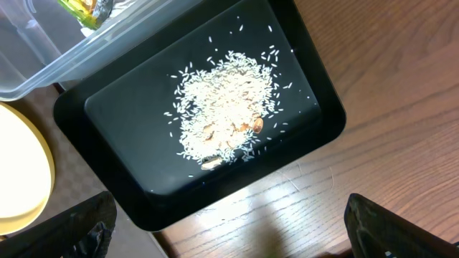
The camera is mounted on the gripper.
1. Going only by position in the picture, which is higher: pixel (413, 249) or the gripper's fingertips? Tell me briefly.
The gripper's fingertips are higher in the picture.
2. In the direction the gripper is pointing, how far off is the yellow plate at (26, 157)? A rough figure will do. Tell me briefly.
18cm along the approach axis.
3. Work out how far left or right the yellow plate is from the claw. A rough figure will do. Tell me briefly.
Best guess: 26cm to the left.
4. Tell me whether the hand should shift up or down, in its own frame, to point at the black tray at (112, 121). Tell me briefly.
Shift down.
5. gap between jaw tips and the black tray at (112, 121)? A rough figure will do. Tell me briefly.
Approximately 24cm.
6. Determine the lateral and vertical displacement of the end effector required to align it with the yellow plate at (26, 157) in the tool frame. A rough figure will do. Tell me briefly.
Move 26cm to the left and 8cm down.
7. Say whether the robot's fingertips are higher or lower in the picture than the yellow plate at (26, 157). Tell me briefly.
The robot's fingertips are lower in the picture.
